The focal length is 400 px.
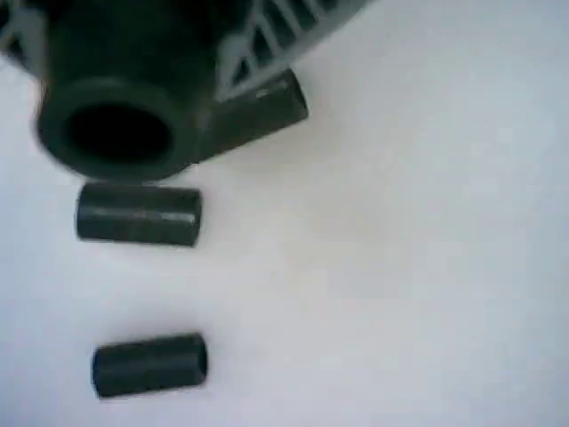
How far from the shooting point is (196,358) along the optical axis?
0.209 meters

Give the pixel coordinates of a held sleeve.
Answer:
(116, 132)
